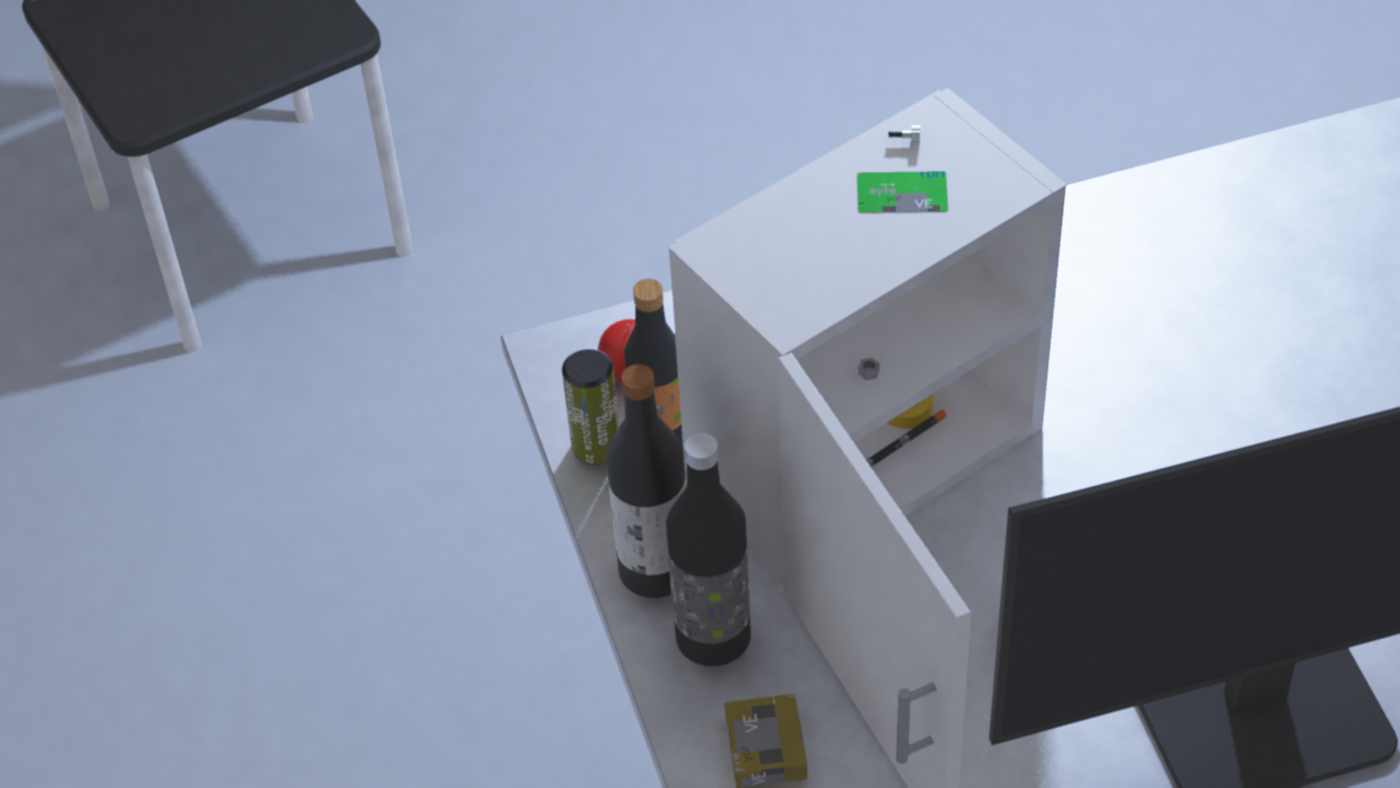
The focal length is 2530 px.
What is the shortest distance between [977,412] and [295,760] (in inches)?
51.05

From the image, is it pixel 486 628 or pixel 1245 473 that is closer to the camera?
pixel 1245 473

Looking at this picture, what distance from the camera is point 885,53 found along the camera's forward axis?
4.419 m

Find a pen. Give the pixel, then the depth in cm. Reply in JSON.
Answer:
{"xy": [906, 438], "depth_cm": 265.8}

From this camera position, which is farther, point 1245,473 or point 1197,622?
point 1197,622

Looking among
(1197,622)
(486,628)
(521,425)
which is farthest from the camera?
(521,425)

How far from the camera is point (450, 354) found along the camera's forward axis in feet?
13.141

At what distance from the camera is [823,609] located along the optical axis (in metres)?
2.454

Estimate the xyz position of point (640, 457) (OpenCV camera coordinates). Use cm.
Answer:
(-5.7, 6.1, 241.6)

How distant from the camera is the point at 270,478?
12.653 feet

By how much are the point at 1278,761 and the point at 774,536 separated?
0.533 metres

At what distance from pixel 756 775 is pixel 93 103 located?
181.9 cm

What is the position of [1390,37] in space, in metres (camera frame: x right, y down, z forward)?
(1.199, -0.619, 4.392)

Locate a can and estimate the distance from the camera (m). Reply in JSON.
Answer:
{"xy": [590, 404], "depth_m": 2.605}

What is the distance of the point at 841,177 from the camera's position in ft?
7.990

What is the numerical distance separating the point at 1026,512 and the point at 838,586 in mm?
343

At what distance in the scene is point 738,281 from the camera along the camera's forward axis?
2352 millimetres

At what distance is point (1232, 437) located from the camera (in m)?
2.674

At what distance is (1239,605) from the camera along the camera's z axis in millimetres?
2278
